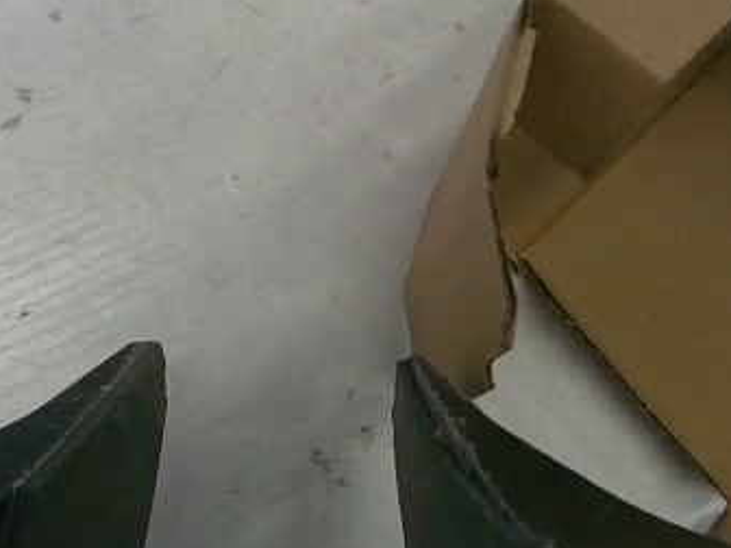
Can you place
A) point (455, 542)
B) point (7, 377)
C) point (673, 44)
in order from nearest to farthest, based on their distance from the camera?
point (455, 542) → point (673, 44) → point (7, 377)

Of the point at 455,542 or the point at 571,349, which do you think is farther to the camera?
the point at 571,349

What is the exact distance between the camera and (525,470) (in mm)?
93

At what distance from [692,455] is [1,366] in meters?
0.160

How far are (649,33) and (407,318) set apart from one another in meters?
0.087

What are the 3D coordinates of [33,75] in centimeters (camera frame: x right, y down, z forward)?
(-7.0, -4.2, 17.6)

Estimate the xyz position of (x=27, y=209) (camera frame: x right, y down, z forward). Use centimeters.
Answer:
(-7.0, -1.3, 17.1)

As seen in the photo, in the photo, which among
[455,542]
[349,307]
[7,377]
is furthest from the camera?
[349,307]

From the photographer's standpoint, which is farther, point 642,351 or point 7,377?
point 642,351

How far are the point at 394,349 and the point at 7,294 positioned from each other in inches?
3.29

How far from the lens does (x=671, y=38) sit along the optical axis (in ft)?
0.393

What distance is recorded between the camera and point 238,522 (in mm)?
176

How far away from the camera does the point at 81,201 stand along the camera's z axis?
175 mm

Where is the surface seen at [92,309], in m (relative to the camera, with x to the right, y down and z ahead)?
(-0.056, 0.007, 0.172)

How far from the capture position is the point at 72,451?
0.094 meters

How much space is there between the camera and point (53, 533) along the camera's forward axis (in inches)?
3.40

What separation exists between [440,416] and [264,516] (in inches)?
3.19

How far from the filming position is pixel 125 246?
0.579 feet

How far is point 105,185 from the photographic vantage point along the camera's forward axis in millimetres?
177

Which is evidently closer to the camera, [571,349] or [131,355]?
[131,355]

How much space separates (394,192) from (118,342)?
71mm

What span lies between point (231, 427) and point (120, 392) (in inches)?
2.53

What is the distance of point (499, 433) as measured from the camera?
0.345 ft
